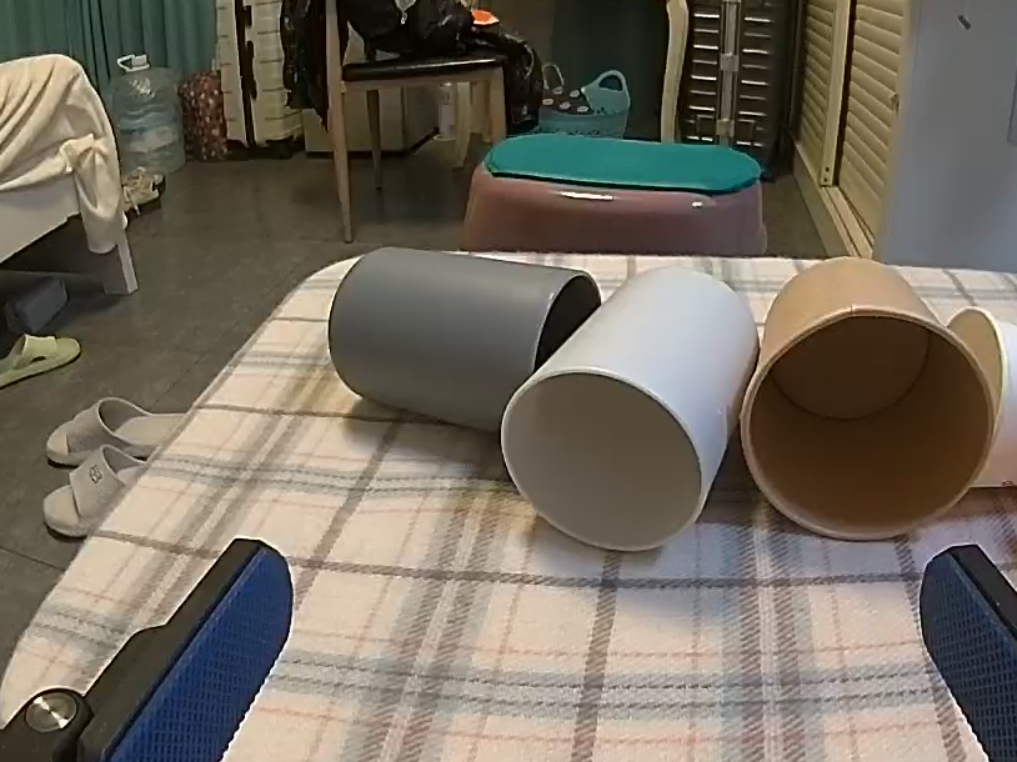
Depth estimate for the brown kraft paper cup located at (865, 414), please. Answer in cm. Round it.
31 cm
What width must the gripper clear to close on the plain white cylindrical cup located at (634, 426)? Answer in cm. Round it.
7 cm
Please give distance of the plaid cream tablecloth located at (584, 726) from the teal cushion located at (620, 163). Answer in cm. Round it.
72 cm
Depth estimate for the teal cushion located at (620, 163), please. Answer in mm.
852 mm
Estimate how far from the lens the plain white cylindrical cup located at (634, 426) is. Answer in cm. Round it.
23 cm
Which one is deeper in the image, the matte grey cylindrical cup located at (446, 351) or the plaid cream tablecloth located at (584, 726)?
The matte grey cylindrical cup
